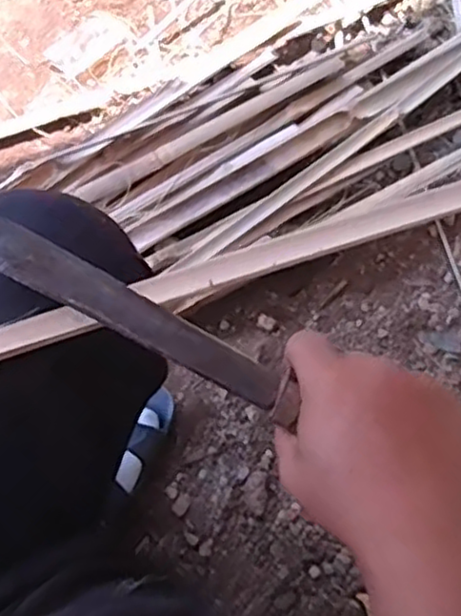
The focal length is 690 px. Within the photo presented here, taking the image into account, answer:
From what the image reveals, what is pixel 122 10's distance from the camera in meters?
1.03

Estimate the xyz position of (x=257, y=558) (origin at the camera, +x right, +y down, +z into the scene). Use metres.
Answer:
(0.029, 0.264, 0.760)

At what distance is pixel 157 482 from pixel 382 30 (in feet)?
2.31

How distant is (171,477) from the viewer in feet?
2.57

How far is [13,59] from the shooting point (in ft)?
3.24

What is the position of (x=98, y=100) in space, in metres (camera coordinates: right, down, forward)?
(-0.188, -0.297, 0.962)

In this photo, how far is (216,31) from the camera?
3.307 ft

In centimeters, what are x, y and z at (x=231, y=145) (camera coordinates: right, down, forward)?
(0.2, -21.6, 89.4)

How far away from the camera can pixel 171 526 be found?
77.2cm

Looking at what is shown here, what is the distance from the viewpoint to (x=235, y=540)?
30.10 inches

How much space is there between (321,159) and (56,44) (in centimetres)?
44.4

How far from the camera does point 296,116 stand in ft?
3.01

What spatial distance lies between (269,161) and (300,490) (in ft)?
1.90

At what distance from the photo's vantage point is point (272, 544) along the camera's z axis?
30.03 inches

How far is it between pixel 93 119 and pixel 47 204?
0.53 m

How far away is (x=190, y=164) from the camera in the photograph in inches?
34.88
